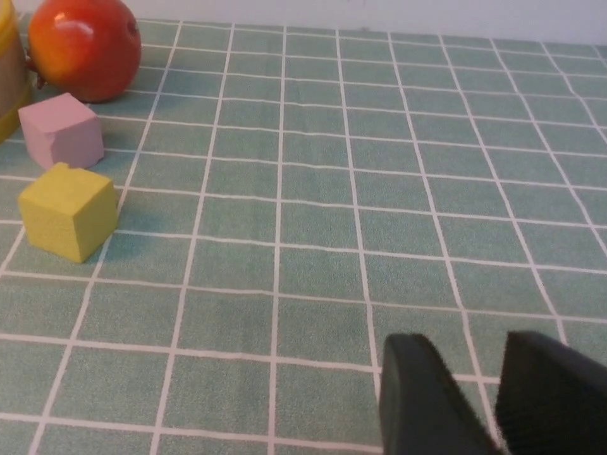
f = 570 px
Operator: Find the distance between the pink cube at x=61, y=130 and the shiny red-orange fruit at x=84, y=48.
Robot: 7.3 cm
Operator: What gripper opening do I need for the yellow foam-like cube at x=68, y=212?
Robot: 5.3 cm
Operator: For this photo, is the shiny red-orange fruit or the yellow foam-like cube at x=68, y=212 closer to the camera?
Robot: the yellow foam-like cube
